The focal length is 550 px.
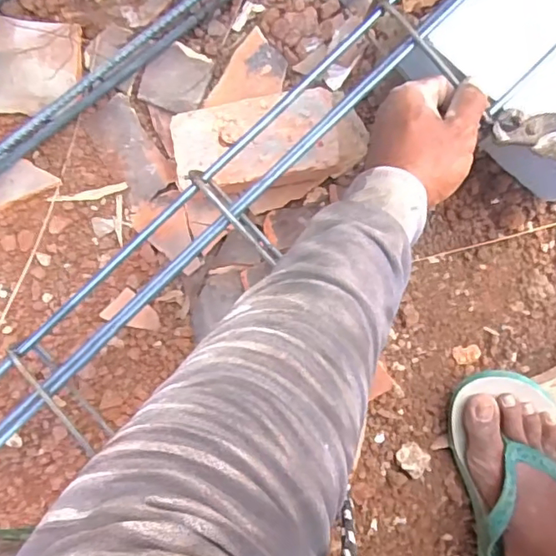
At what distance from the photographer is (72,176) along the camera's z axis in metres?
0.588

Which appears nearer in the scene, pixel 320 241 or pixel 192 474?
pixel 192 474

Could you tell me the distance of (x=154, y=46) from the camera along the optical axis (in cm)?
56.0

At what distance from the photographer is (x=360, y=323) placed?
1.040 ft

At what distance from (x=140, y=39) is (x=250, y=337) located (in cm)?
37.4

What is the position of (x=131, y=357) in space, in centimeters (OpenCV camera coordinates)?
(-16.0, 8.7, 60.1)

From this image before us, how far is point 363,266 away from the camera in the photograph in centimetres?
33.9

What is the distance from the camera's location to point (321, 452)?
26.5cm

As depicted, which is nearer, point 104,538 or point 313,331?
point 104,538

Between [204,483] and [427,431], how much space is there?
429 mm

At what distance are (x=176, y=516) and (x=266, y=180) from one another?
312 millimetres

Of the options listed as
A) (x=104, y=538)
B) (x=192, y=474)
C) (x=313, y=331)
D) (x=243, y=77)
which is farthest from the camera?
(x=243, y=77)

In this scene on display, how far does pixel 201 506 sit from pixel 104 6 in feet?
1.734

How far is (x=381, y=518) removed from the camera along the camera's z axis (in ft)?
1.969

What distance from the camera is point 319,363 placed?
28.4cm

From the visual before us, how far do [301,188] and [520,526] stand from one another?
0.400 metres

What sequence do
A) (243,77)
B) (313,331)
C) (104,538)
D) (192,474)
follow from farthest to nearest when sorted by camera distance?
(243,77) → (313,331) → (192,474) → (104,538)

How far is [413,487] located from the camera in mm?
600

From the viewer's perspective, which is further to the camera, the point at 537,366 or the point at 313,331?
the point at 537,366

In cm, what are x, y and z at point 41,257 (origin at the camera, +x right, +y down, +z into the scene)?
(-25.7, -2.2, 59.5)

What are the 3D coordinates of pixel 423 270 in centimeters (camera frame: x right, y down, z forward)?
(15.9, -0.8, 59.8)

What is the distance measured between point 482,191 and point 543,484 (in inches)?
12.00

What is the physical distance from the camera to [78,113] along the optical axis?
1.876 feet
